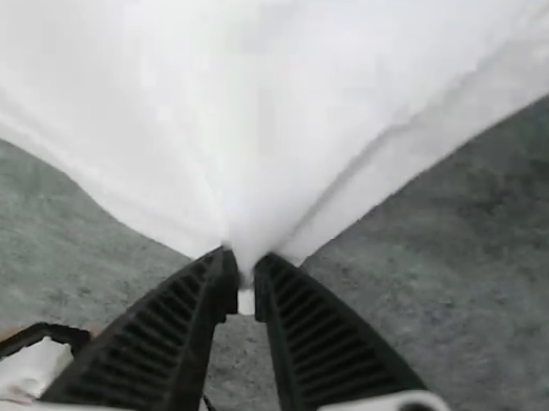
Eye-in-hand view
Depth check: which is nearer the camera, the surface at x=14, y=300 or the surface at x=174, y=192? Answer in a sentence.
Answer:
Weighing the surface at x=14, y=300 against the surface at x=174, y=192 for camera distance, the nearer is the surface at x=174, y=192.
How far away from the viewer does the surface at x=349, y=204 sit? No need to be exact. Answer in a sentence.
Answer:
The surface at x=349, y=204 appears at a camera distance of 119 mm.
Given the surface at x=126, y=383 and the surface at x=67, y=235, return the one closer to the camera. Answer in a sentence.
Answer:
Measured from the camera, the closer of the surface at x=126, y=383 and the surface at x=67, y=235 is the surface at x=126, y=383.
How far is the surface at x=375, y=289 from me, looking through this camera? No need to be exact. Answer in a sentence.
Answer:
The surface at x=375, y=289 lies at roughly 138 mm from the camera.
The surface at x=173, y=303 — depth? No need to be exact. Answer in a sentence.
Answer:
The estimated depth of the surface at x=173, y=303 from the camera is 106 mm.
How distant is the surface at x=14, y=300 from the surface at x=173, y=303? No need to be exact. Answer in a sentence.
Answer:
The vector from the surface at x=173, y=303 to the surface at x=14, y=300 has a length of 95 mm.
